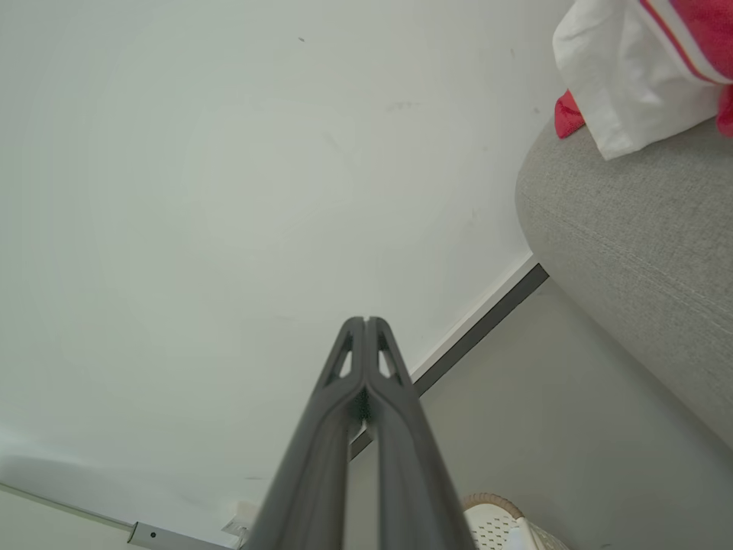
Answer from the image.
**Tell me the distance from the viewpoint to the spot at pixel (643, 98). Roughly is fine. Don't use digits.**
Twenty centimetres.

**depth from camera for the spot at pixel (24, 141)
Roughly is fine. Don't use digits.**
Fifty-six centimetres.

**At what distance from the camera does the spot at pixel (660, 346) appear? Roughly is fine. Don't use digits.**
Twenty-three centimetres.

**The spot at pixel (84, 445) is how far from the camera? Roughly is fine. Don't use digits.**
Eighty-four centimetres.

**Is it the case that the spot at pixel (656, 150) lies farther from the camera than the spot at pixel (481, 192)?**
No.

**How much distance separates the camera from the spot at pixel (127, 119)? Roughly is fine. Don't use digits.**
Fifty-six centimetres.

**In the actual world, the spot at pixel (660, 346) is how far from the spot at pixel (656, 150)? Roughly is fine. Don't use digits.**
Thirteen centimetres.

